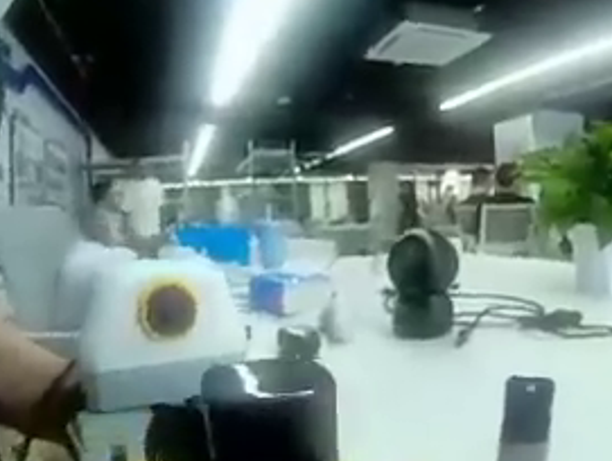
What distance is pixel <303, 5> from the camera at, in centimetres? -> 344.3 centimetres
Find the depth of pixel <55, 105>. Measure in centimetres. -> 388.2 centimetres
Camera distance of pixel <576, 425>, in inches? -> 11.4 inches
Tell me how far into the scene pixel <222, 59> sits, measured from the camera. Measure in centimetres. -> 417.4 centimetres
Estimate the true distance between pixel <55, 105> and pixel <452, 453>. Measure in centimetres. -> 452.5 centimetres
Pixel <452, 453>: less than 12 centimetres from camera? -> no
